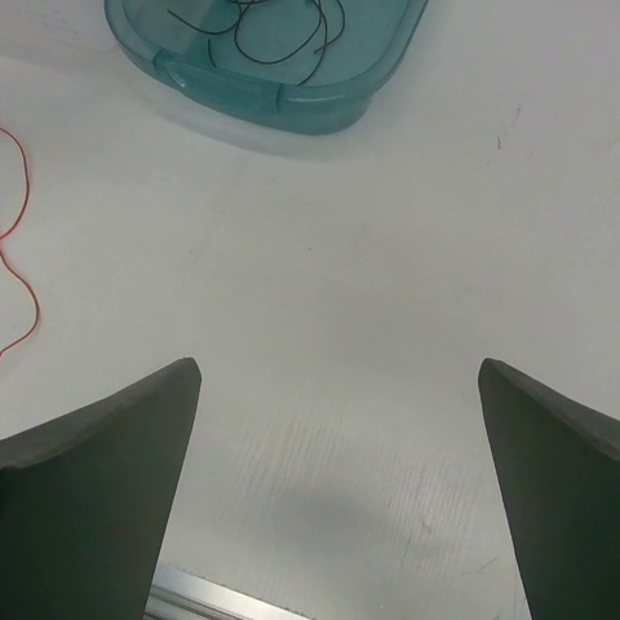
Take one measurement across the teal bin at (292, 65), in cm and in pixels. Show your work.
Actual span ≈ 19.9 cm
Edge pixels: (140, 67), (397, 67)
Span in the image = 397 − 140 = 257 px
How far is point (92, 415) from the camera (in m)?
0.10
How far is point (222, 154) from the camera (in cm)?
45.0
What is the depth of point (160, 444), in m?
0.12
